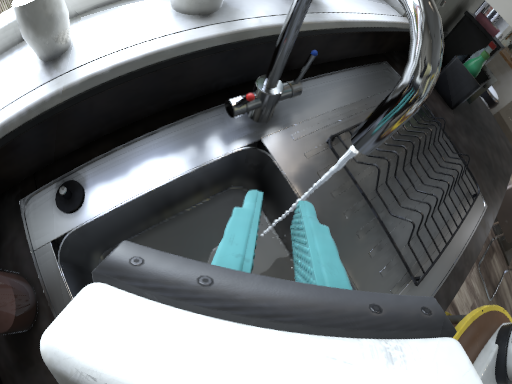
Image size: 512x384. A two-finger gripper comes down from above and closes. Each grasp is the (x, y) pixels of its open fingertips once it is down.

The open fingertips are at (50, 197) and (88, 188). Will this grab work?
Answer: Yes

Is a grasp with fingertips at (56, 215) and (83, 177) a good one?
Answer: Yes

